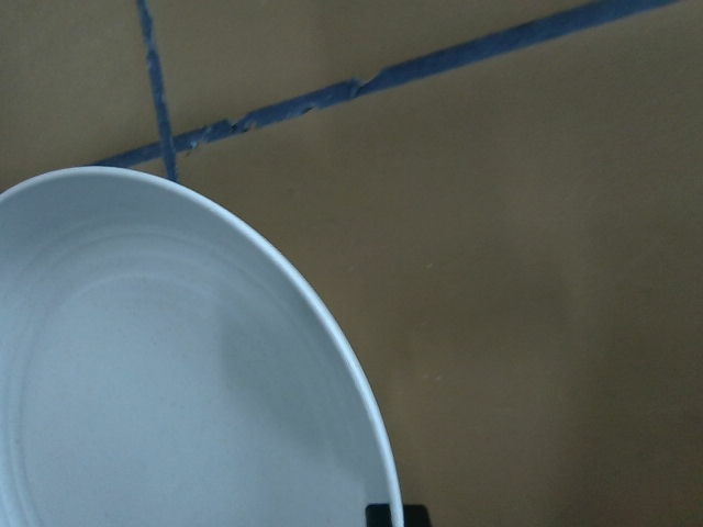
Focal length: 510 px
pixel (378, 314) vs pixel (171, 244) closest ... pixel (171, 244)
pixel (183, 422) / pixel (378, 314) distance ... 4.0 inches
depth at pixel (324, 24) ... 9.8 inches
